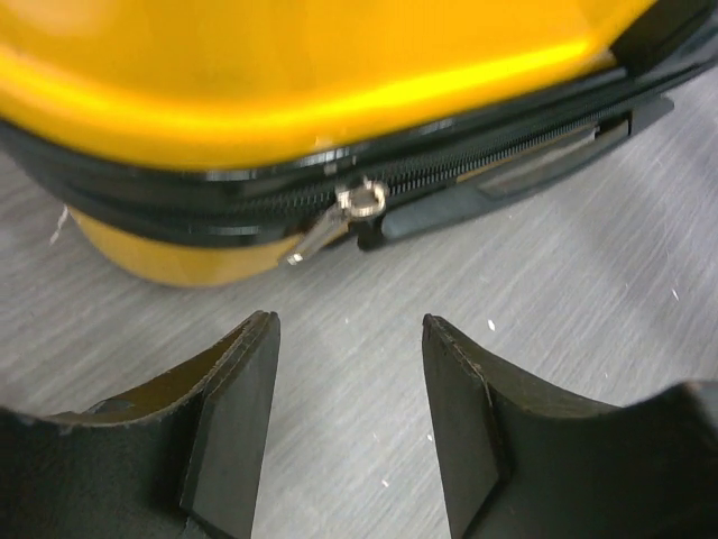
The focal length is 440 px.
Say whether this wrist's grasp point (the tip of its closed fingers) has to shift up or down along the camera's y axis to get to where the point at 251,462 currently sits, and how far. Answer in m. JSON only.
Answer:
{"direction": "down", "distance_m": 0.030}

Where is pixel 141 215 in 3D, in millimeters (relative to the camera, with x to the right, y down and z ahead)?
(-51, -13, 102)

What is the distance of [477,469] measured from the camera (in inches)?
3.40

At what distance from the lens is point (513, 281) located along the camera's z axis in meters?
0.293

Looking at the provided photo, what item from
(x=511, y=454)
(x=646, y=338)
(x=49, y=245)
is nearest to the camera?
(x=511, y=454)

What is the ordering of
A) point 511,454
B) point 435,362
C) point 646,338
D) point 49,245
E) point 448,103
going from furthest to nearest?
point 646,338
point 49,245
point 435,362
point 448,103
point 511,454

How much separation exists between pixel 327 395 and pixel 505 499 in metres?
0.161

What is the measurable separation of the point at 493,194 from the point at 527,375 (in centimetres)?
9.1

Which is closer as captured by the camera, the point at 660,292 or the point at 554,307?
the point at 554,307

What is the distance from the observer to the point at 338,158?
10.2 centimetres

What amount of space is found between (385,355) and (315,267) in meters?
0.062

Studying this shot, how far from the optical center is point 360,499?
0.711 ft

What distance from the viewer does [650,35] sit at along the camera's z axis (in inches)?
4.54

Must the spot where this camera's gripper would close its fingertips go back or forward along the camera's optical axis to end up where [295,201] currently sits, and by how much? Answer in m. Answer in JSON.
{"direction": "back", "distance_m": 0.042}

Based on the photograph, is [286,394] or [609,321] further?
[609,321]

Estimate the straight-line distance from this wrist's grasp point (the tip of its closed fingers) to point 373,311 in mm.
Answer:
100

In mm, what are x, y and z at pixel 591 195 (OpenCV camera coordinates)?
(184, -60, 347)

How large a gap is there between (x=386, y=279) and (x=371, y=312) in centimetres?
2.3

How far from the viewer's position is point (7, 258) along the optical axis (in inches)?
7.55

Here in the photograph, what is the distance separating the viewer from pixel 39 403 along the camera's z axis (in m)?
0.181

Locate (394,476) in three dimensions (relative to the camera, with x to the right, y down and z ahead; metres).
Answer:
(0.018, 0.105, 0.226)

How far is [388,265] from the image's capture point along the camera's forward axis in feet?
0.857

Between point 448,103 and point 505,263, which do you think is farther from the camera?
point 505,263

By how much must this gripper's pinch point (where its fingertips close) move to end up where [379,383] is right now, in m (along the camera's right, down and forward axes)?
(0.014, 0.042, 0.089)

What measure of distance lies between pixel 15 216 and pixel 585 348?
335 mm

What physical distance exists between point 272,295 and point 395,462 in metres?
0.108

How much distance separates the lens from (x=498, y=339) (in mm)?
275
